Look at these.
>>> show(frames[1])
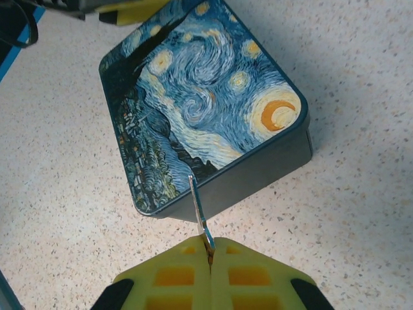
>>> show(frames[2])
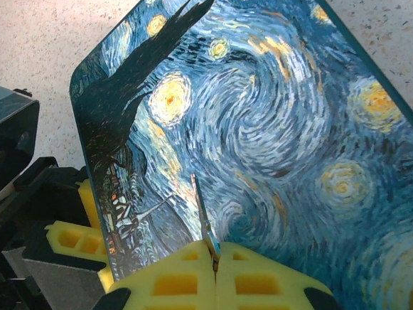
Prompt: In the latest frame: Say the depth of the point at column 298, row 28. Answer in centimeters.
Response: 9.3

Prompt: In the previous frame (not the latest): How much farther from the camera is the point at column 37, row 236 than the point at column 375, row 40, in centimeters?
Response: 10.7

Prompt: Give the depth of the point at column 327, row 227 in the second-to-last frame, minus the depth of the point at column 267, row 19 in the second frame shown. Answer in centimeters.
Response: 8.5

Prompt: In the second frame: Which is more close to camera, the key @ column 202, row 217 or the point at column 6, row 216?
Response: key @ column 202, row 217

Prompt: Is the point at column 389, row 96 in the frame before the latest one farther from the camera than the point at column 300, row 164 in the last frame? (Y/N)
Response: Y.

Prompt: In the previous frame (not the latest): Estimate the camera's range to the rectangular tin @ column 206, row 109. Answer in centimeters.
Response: 17.0

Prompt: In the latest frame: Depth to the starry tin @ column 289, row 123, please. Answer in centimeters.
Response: 9.0

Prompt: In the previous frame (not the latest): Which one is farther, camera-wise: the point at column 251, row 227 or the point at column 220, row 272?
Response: point at column 251, row 227

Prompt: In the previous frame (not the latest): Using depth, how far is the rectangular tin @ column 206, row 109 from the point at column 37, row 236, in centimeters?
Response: 29.3

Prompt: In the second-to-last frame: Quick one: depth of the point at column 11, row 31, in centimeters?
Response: 57.0

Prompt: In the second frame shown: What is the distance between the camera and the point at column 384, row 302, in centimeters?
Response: 7.0

